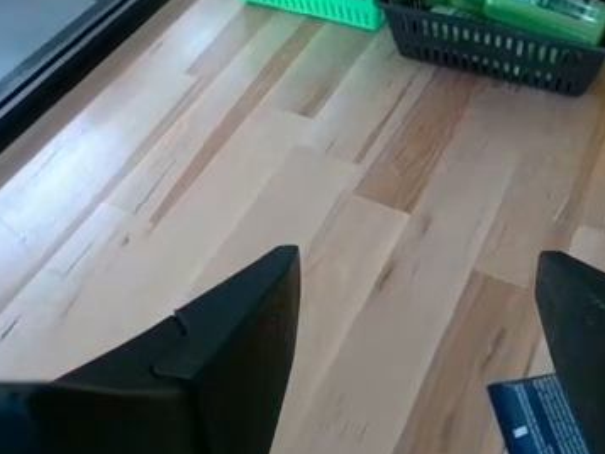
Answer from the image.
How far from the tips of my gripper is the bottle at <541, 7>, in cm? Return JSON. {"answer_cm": 29.8}
